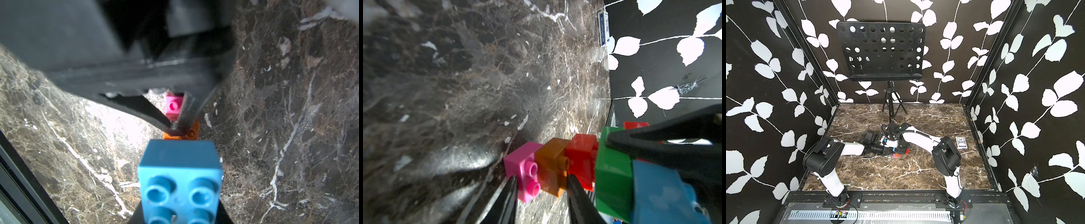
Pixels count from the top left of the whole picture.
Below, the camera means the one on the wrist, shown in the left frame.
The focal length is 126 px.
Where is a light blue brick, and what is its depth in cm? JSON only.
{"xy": [180, 174], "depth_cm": 4.8}
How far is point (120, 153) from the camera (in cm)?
16.5
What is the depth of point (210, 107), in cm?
14.6
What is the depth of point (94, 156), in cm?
16.6
